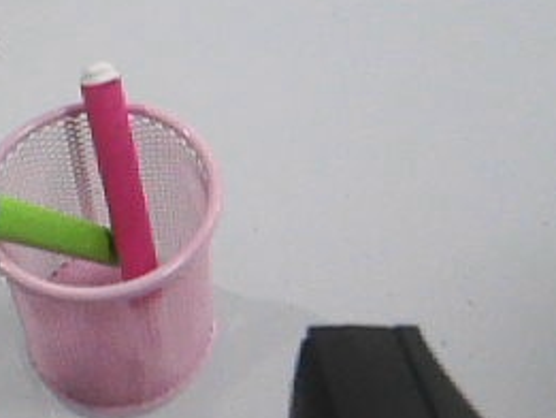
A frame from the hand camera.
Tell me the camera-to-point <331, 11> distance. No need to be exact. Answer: 56 centimeters
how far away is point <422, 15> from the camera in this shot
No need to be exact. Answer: 56 centimeters
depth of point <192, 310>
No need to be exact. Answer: 39 centimeters
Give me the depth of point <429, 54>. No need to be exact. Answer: 54 centimeters
